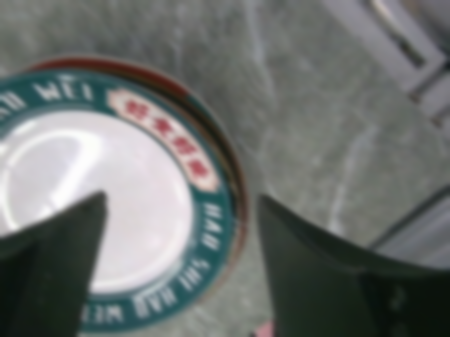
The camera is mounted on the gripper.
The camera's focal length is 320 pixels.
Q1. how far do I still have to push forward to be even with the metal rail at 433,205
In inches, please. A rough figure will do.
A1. Around 2 inches

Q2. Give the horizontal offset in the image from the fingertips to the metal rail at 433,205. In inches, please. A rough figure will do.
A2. Right by 8 inches

